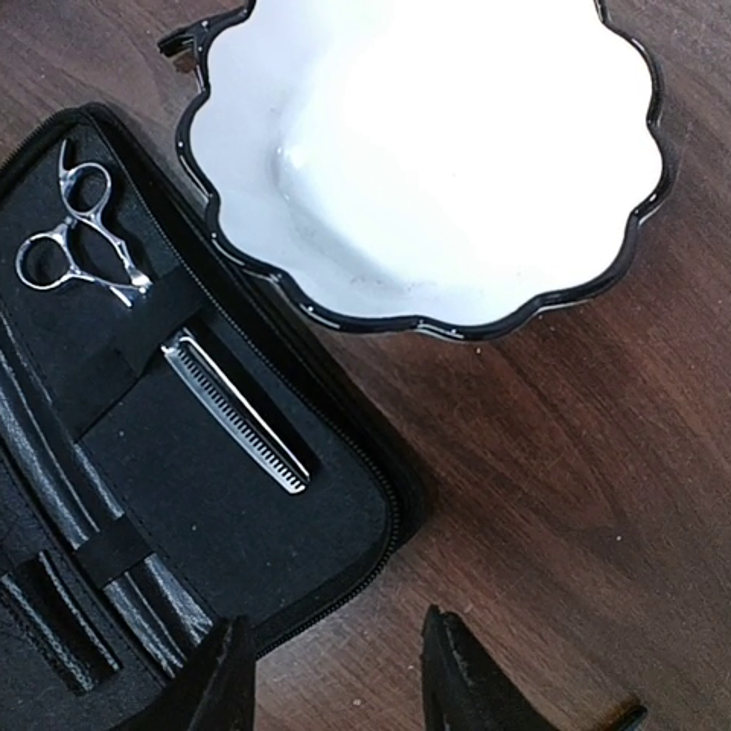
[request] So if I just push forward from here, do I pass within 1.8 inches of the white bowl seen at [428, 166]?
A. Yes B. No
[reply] B
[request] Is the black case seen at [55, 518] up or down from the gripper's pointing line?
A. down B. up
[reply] A
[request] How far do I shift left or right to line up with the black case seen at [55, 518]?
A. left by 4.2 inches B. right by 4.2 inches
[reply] A
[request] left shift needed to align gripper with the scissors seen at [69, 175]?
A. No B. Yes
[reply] B
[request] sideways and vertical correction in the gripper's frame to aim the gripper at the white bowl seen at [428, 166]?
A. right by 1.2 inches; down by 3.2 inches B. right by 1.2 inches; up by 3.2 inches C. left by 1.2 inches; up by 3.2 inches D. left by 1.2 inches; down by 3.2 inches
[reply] B
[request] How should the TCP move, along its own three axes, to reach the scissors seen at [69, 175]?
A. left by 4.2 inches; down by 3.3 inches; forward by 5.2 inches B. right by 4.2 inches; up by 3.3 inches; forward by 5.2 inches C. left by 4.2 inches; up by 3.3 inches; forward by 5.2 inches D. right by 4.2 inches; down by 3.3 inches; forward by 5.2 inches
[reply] C
